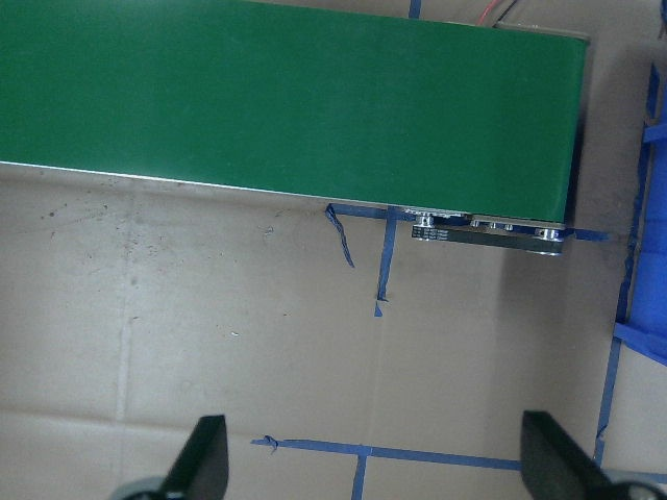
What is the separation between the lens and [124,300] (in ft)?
1.549

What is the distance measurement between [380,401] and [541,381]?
160 mm

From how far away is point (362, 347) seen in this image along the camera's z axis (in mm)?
476

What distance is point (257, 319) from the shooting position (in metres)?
0.474

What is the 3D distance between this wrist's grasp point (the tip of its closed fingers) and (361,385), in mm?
329

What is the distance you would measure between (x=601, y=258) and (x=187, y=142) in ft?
1.304

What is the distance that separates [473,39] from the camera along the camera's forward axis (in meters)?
0.387

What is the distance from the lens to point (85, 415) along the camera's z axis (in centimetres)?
48.2

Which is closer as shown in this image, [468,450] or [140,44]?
[140,44]

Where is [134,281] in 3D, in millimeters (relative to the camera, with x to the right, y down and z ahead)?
(-195, 31, 471)

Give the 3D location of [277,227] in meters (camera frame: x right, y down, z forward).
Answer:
(-0.056, -0.022, 0.466)

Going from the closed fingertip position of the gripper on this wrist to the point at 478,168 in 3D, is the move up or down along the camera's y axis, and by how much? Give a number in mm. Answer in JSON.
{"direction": "up", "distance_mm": 124}

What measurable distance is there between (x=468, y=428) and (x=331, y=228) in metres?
0.241

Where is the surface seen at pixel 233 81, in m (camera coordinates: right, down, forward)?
(-0.082, -0.135, 0.390)

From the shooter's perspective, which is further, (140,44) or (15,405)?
(15,405)

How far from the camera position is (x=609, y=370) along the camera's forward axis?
1.570 ft

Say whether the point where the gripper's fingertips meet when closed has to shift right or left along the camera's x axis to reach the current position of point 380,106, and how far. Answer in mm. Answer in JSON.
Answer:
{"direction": "right", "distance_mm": 25}

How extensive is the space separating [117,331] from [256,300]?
0.462 feet

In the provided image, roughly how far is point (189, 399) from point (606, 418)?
41.6 centimetres

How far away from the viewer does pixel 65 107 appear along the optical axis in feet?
1.275

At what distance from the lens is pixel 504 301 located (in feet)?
1.551

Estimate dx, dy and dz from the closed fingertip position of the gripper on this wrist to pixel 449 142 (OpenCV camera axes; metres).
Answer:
(0.081, -0.145, 0.233)

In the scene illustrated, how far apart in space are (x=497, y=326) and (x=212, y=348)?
281 millimetres

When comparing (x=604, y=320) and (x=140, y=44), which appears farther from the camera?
(x=604, y=320)

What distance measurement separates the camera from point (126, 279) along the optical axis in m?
0.470
